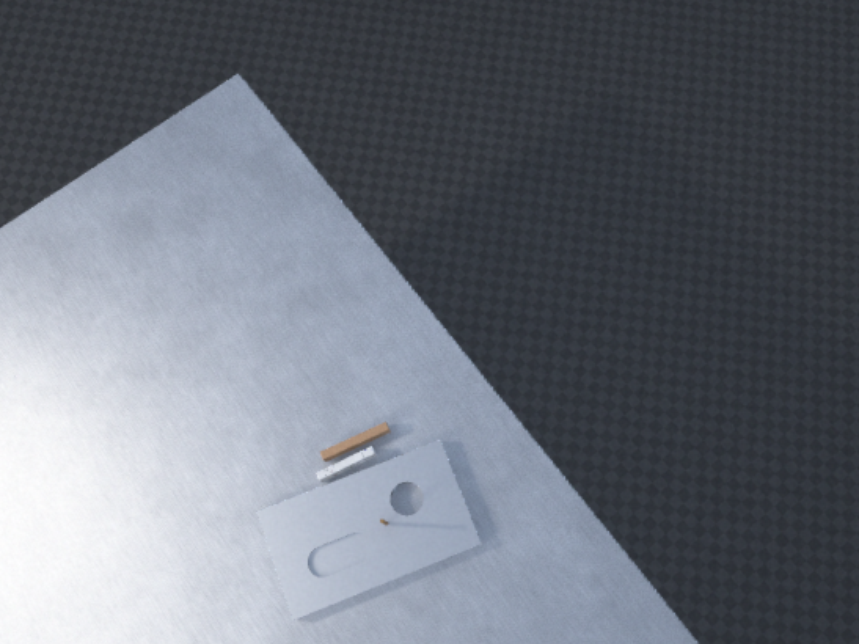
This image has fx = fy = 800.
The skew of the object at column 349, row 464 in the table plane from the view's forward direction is 68°.
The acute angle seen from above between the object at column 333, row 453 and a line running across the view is 25°.
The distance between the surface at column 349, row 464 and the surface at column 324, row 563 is 10.5 centimetres.
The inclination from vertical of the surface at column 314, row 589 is 90°.
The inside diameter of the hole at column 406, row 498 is 3.5 centimetres.
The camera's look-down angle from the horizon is 73°.
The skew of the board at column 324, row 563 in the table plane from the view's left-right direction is 21°.
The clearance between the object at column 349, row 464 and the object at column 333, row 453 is 0.9 centimetres.
